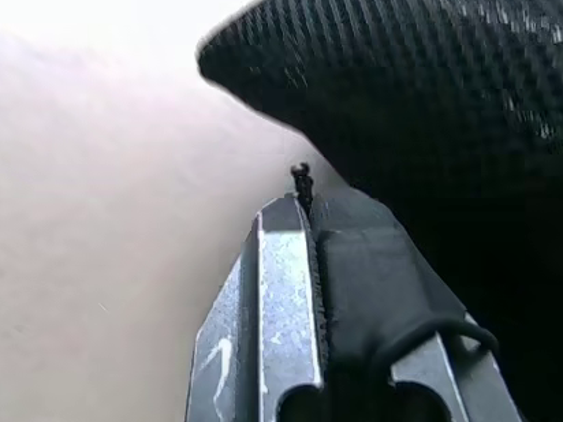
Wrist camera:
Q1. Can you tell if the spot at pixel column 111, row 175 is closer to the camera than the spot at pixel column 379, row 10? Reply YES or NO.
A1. NO

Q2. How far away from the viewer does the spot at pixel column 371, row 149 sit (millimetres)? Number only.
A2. 118

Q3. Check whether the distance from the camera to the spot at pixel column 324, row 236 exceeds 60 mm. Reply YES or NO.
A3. YES

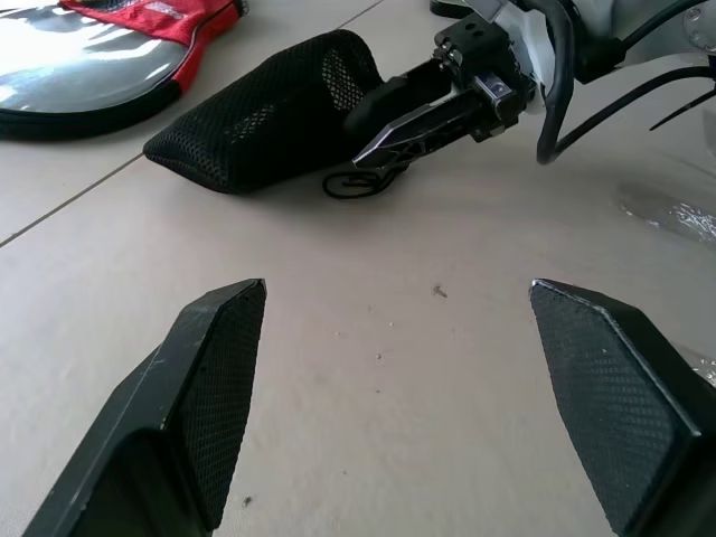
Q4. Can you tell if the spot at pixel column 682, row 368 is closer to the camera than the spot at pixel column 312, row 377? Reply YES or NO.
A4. YES

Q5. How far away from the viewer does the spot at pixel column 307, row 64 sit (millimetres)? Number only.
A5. 259

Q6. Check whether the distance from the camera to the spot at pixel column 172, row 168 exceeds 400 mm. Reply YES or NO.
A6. NO

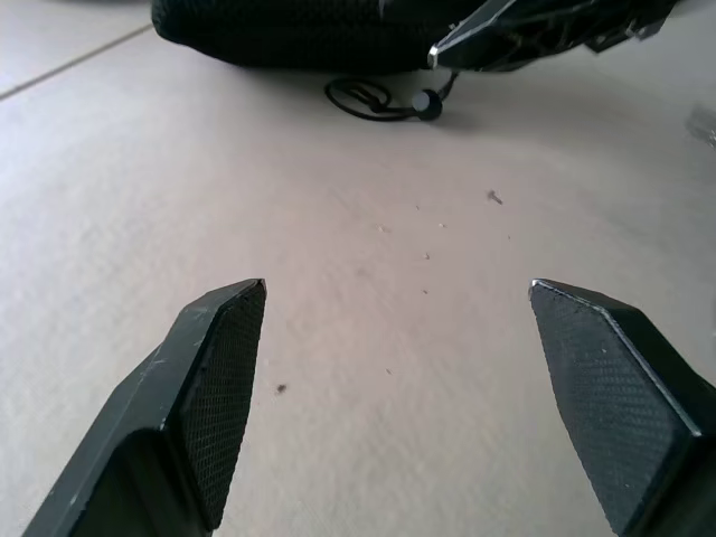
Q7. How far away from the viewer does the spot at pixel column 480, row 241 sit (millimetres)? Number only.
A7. 182

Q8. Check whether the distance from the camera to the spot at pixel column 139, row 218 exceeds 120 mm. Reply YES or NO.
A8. YES

